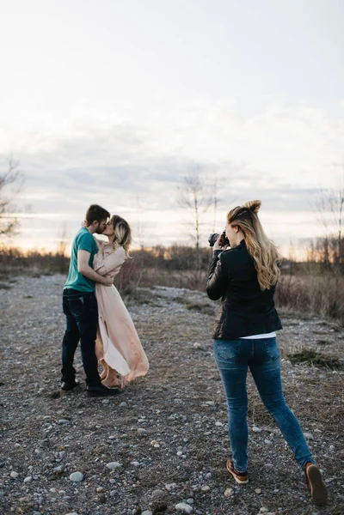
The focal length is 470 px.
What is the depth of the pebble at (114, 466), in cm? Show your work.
Edges: (107, 468), (121, 463)
Real size: about 12.7 cm
Size in pixels = sqrt((121 - 107)^2 + (468 - 463)^2) = 15 px
Depth = focal length * real size / size in pixels = 470 * 12.7 / 15 = 397.9 cm
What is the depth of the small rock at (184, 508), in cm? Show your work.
Edges: (175, 504), (192, 512)
Real size: about 13.8 cm
Size in pixels = sqrt((192 - 175)^2 + (512 - 504)^2) = 19 px
Depth = focal length * real size / size in pixels = 470 * 13.8 / 19 = 341.4 cm
